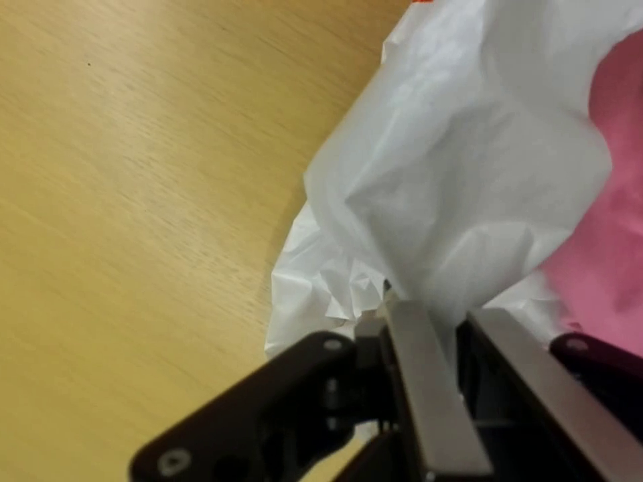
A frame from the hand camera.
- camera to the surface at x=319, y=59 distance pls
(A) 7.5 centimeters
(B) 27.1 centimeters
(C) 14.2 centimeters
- (B)
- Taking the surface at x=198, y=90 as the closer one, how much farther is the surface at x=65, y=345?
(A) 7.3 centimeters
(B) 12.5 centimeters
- (B)
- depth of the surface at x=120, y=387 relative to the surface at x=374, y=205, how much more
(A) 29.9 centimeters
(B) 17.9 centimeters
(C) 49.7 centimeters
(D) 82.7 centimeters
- (A)
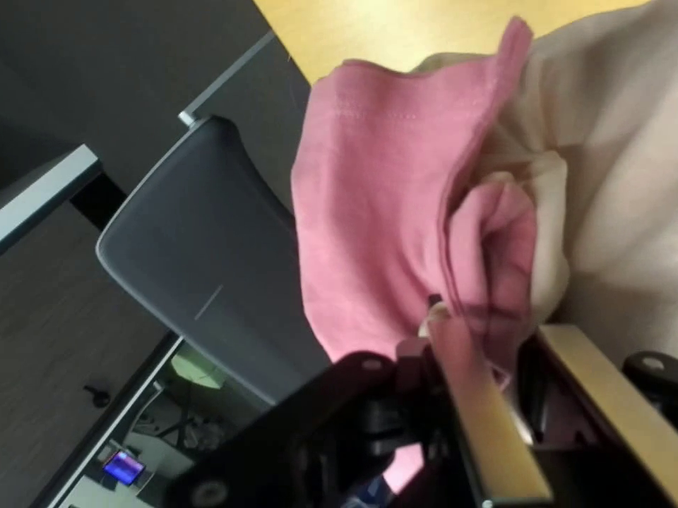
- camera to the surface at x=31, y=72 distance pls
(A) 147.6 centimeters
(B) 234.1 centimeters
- (B)
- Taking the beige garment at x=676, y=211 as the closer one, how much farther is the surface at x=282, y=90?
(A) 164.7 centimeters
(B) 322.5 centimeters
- (A)
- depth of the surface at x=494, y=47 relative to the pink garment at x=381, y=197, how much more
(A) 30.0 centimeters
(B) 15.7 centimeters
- (A)
